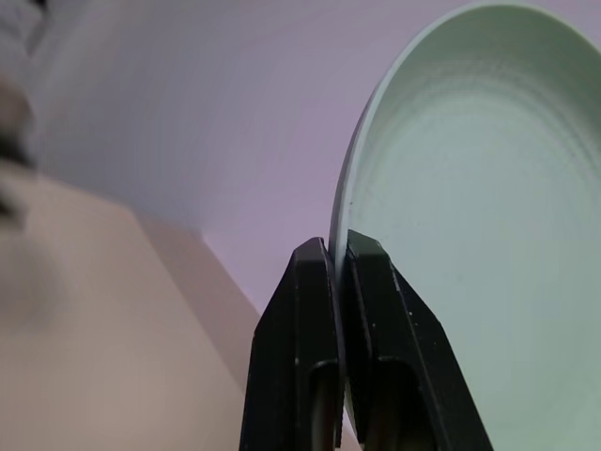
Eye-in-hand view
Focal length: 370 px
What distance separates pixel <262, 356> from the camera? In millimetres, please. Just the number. 62
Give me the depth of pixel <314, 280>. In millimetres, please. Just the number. 70
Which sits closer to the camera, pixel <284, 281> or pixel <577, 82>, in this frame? pixel <284, 281>
